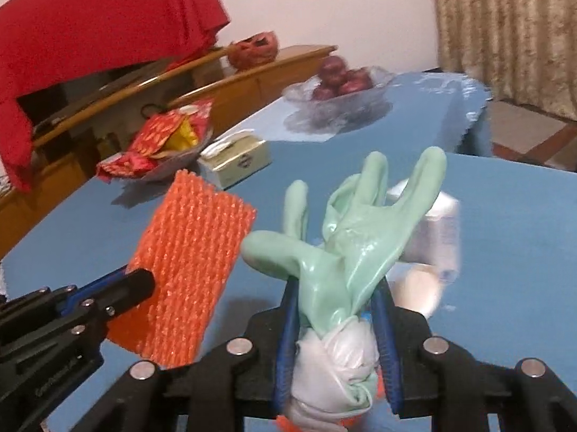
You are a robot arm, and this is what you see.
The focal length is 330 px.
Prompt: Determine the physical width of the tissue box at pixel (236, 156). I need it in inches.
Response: About 5 inches.

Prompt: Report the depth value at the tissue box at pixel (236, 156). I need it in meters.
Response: 0.57 meters.

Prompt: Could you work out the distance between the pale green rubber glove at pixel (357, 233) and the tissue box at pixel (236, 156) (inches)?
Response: Around 20 inches.

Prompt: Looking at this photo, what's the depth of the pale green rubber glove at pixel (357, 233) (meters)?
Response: I'd say 0.12 meters.

